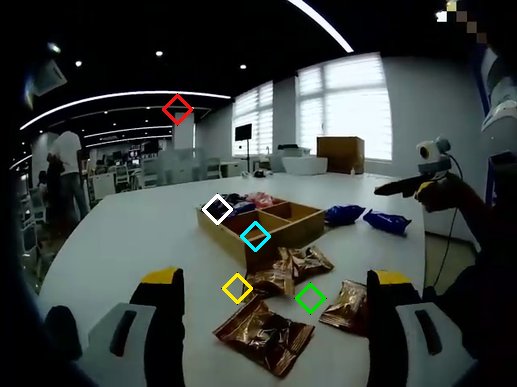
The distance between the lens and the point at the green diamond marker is 7 in.
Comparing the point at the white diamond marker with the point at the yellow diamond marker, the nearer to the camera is the point at the yellow diamond marker.
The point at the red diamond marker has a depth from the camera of 185 in.
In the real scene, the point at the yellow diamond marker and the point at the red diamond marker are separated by 248 in, point to point.
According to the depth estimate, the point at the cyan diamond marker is 13 in from the camera.
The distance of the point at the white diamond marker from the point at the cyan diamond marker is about 4 in.
